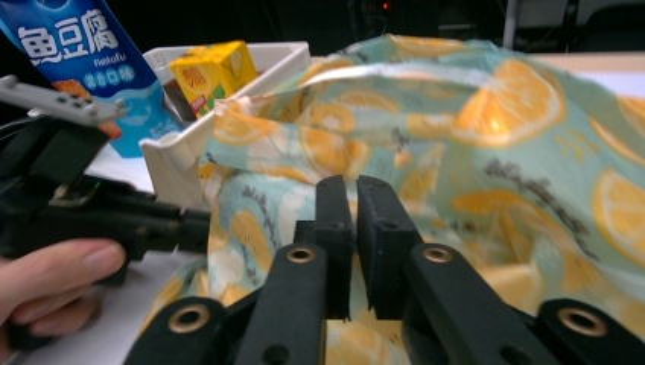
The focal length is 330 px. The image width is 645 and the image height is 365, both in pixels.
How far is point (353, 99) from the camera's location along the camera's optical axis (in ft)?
0.605

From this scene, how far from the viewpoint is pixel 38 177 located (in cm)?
17.8

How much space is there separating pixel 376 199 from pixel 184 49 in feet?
1.509

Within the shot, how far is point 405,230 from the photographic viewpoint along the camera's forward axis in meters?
0.077

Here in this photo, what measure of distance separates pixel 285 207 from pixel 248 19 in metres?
1.565

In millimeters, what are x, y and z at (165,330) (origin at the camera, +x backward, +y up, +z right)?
(-54, -25, -26)

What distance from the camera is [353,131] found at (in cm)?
18.2

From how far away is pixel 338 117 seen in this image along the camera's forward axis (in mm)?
186

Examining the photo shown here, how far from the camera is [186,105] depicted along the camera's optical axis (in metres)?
0.434

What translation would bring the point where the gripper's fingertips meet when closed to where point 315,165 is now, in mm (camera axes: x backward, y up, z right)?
(-56, 15, -12)

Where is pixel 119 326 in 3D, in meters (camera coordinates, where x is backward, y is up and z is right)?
(-0.225, -0.099, -0.139)

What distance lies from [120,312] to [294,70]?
255 mm

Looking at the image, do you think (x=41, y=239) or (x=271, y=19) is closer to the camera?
(x=41, y=239)

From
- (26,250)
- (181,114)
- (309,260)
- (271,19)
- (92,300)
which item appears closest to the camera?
(309,260)

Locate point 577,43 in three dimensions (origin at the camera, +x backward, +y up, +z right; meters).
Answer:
(-0.836, 0.354, 0.651)

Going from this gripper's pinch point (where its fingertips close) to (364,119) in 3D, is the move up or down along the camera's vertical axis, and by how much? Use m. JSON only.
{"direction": "up", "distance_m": 0.041}

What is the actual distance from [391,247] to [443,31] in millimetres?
2271

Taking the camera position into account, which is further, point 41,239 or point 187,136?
point 187,136

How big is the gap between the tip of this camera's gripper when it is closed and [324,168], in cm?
5.9

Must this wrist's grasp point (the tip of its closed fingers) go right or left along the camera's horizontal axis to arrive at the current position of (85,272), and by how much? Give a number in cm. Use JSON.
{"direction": "left", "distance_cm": 13.7}

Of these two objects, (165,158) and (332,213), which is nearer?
(332,213)

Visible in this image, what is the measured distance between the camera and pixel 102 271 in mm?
182

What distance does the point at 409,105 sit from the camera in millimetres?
177

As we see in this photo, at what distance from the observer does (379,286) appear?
3.17 inches

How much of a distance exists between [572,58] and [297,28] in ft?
4.493

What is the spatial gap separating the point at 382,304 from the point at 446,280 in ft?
0.075

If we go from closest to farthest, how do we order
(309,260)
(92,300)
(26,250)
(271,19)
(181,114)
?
(309,260)
(26,250)
(92,300)
(181,114)
(271,19)
